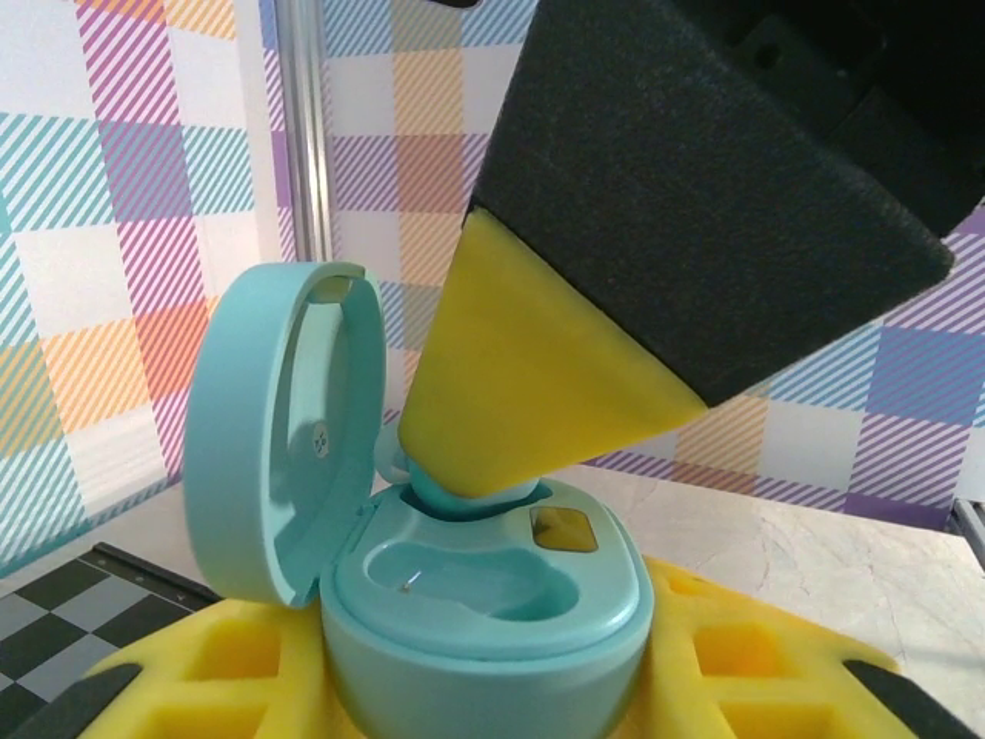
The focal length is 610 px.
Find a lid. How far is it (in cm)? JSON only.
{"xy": [262, 445], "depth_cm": 6.5}
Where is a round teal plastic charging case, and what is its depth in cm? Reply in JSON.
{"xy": [470, 624], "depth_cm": 6.8}
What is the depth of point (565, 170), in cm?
6.1
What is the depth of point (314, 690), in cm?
6.7
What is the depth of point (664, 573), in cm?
9.0
